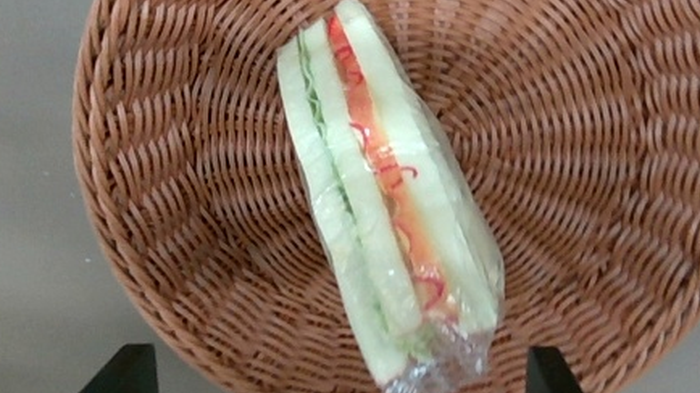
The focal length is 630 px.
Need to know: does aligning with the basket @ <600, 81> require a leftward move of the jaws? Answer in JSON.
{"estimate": false}
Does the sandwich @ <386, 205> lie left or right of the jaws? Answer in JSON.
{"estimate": "right"}
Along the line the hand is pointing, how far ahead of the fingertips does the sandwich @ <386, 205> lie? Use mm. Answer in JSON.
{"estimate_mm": 66}
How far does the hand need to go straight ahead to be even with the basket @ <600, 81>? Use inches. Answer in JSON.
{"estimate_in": 5.5}
